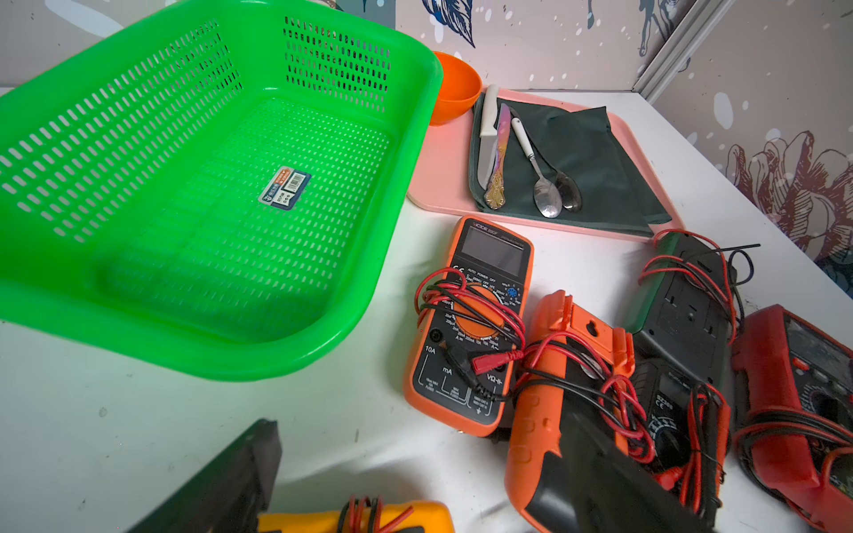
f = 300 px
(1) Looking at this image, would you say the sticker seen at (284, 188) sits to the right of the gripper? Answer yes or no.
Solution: no
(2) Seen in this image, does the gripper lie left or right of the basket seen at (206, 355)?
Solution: right
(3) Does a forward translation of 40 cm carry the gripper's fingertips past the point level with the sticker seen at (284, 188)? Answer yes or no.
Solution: yes
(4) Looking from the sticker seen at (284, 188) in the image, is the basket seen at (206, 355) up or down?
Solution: down
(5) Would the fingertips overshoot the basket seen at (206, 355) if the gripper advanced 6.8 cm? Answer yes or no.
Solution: yes
